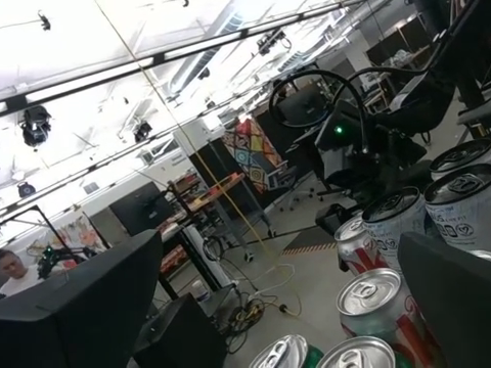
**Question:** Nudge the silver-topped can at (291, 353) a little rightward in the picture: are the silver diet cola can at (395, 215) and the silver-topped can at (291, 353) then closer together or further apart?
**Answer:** Closer together

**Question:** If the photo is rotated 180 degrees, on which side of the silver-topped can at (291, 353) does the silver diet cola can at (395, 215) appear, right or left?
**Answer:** Left

